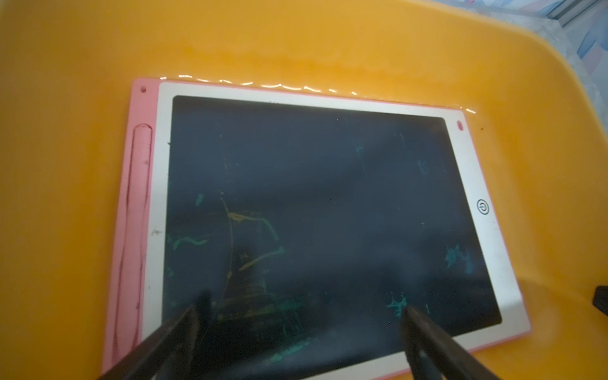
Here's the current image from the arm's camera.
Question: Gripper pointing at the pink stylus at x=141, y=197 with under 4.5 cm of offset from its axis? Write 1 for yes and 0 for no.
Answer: 0

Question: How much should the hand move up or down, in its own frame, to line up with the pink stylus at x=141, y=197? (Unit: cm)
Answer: 3.2 cm up

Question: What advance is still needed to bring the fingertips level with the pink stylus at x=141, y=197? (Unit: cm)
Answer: 4.4 cm

